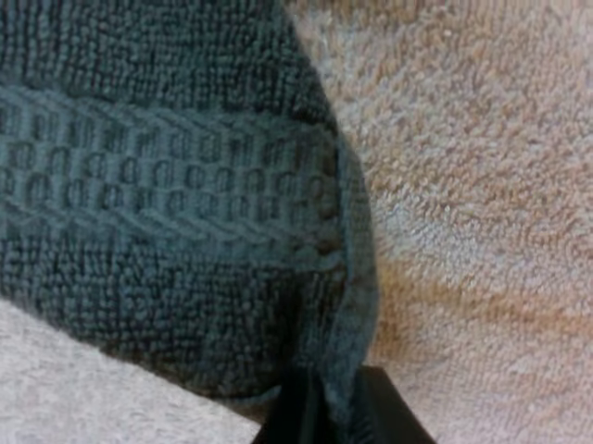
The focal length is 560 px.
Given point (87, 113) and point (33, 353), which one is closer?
point (87, 113)

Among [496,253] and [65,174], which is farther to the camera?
[496,253]

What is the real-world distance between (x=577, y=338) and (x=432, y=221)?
6.5cm

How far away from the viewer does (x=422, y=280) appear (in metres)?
0.172

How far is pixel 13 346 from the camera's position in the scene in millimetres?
174

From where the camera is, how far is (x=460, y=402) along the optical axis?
0.191 m

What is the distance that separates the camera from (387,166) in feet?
0.519

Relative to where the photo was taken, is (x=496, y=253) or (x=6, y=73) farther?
(x=496, y=253)

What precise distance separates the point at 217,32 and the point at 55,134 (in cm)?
4.3

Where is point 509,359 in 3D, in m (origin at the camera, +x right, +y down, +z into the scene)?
(0.067, 0.042, 0.185)

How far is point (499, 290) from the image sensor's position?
17.5 cm

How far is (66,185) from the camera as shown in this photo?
0.425 feet

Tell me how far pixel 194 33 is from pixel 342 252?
2.40 inches

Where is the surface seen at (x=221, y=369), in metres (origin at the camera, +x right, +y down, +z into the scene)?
(-0.020, 0.034, 0.139)

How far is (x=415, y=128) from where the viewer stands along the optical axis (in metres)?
0.155

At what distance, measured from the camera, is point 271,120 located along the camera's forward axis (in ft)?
0.427

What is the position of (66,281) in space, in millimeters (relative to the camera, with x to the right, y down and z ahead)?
(-56, 12, 133)

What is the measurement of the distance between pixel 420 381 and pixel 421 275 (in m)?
0.040

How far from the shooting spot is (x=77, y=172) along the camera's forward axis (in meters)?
0.129

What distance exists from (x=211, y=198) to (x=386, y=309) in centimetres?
7.2
